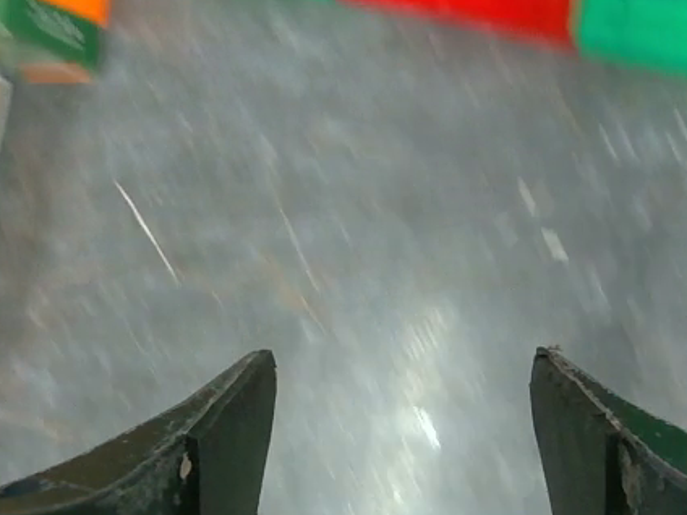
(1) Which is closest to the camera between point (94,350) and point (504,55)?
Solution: Point (504,55), I think.
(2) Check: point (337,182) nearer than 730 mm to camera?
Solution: yep
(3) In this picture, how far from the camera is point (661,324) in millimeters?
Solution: That's 257 mm.
